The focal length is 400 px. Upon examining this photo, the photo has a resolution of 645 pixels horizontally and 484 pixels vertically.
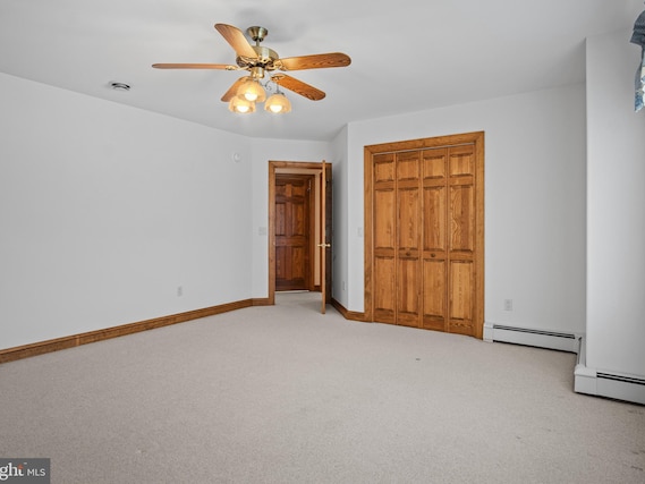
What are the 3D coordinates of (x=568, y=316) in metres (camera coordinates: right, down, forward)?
(2.31, 0.70, 3.72)

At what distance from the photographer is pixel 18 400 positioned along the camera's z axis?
267 cm

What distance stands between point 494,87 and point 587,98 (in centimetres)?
119

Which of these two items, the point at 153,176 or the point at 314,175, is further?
the point at 314,175

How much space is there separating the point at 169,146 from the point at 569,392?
15.3 feet

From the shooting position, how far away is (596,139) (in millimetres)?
2654

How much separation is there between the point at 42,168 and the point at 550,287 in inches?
192

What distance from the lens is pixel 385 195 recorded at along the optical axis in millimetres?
4834

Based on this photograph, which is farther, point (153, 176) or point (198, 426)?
point (153, 176)

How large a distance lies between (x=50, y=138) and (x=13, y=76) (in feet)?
1.83

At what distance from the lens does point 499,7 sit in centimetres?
240

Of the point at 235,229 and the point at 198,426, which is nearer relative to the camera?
the point at 198,426

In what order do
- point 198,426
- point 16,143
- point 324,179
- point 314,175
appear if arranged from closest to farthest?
point 198,426, point 16,143, point 324,179, point 314,175

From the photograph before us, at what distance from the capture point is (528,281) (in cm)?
392

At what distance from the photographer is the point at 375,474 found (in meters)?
1.83

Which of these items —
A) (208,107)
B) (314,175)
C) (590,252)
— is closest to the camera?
(590,252)

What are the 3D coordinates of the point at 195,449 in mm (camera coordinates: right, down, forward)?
(-641, 1049, 2056)

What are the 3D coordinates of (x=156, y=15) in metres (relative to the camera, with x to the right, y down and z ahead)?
(-1.03, -1.41, 2.54)

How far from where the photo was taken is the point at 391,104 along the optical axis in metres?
4.31

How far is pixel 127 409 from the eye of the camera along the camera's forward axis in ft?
8.25

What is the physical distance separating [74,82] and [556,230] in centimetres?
467

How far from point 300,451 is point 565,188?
10.9ft

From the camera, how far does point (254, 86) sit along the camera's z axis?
271cm
